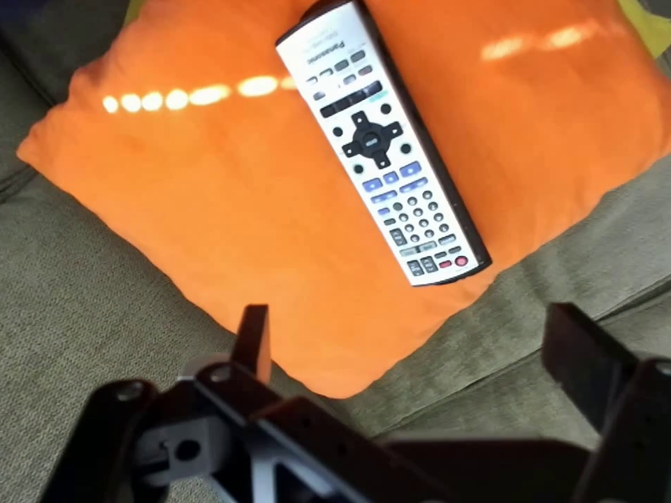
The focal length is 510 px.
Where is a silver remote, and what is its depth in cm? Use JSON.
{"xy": [333, 51], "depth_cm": 28.2}
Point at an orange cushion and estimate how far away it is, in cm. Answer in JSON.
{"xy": [212, 180], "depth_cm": 36.5}
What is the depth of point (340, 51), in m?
0.282
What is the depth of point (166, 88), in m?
0.338
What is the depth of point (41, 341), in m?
0.422
